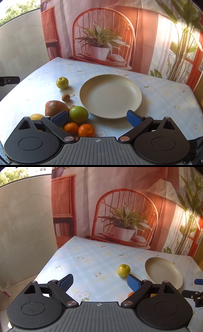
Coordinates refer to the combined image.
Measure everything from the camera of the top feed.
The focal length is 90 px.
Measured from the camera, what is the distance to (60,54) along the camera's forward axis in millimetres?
694

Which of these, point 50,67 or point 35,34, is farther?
point 35,34

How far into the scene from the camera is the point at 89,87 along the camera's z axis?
329 millimetres

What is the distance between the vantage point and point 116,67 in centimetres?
57.3

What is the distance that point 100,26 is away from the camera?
0.454 metres

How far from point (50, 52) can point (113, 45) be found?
0.552m

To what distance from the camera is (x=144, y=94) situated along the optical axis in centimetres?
31.2

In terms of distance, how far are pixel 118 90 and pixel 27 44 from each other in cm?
102.8

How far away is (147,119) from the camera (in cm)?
8.1

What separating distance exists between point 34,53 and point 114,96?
39.85 inches

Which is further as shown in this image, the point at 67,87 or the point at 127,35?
the point at 127,35

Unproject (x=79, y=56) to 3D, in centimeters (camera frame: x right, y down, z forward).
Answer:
(-12.7, -23.1, 65.1)

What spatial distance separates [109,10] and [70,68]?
377 mm

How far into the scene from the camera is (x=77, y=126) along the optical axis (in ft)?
0.673

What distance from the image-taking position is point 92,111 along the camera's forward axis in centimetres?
25.6

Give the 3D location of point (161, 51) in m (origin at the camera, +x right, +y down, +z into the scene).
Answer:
(0.348, -0.200, 0.401)
